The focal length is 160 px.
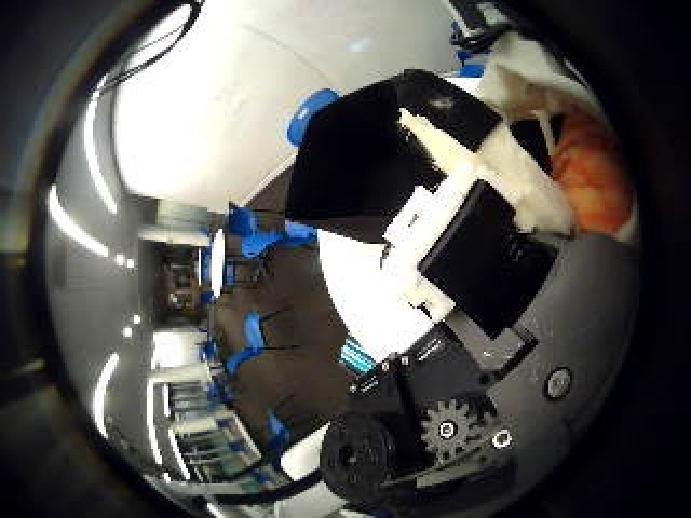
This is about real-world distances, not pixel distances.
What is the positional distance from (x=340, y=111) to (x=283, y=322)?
7.572ft

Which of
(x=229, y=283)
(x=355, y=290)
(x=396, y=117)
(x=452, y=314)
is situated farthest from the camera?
(x=229, y=283)

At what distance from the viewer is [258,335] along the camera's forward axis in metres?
1.529

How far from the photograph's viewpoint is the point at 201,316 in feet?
16.637

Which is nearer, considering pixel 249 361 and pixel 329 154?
pixel 329 154

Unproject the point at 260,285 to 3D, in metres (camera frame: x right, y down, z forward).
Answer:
(-1.422, 0.548, 2.549)

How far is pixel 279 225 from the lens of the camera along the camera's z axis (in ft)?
7.815

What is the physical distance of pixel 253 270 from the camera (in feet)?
8.978

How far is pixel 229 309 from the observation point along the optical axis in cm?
345.1

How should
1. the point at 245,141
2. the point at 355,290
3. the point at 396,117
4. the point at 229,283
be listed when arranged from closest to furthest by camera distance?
1. the point at 396,117
2. the point at 355,290
3. the point at 245,141
4. the point at 229,283

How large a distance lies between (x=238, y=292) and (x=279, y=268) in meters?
1.779

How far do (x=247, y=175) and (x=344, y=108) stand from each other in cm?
308.3

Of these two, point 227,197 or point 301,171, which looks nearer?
point 301,171

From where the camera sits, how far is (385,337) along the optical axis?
43.5 centimetres

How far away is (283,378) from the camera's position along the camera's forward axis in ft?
6.387

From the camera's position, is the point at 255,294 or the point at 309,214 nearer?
the point at 309,214

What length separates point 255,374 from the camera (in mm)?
2471

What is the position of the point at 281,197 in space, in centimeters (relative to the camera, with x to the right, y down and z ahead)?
(-103.5, -95.1, 253.0)

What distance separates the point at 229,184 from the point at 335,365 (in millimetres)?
3527

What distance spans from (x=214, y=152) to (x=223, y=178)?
27.46 inches

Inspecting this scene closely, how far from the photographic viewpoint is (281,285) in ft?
7.077

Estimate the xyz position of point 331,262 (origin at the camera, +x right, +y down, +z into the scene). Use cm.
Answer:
(-4.4, 3.0, 59.3)

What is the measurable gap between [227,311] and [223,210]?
265.3 cm
